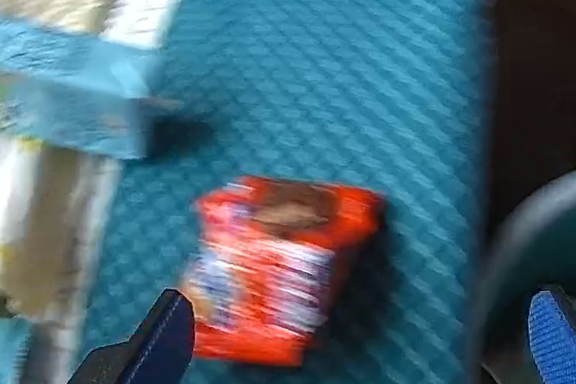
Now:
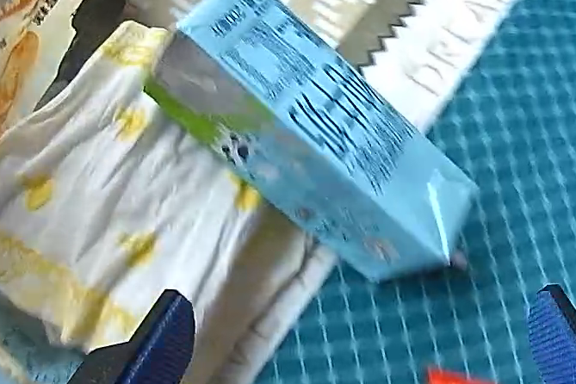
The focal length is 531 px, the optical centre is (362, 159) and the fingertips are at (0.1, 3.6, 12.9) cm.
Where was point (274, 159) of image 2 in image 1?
[27, 104]
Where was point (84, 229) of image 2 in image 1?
out of view
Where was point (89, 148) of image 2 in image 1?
out of view
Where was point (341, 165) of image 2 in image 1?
[51, 73]
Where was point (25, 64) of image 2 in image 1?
out of view
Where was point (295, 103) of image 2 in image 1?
[9, 56]
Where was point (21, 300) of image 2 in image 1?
out of view
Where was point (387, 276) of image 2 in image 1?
[143, 150]
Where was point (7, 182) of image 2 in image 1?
out of view
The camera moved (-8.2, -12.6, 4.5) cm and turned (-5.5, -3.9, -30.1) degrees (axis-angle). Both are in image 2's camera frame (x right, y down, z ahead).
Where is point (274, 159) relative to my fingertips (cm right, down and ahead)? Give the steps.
In image 1: (27, 104)
Lens distortion: too large to triangulate
Depth ≈ 18.0 cm
Right of the camera = (x - centre x) * depth / focal length = (274 - 362) * 18.0 / 531 = -3.0 cm
Down from the camera = (y - centre y) * depth / focal length = (159 - 159) * 18.0 / 531 = 0.0 cm
From the fingertips = (right, down, depth) - fingertips = (-3.0, 0.0, 18.0) - (0.1, 3.6, 12.9) = (-3.1, -3.6, 5.1) cm
Between the fingers? no
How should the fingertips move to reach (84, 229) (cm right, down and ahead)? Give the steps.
In image 1: out of view, so can't triangulate
Depth ≈ 17.3 cm
Right of the camera ≈ -10.1 cm
Down from the camera ≈ 2.5 cm
From the fingertips = (right, down, depth) - fingertips = (-10.1, 2.5, 17.3) - (0.1, 3.6, 12.9) = (-10.2, -1.1, 4.4) cm
Between the fingers? no
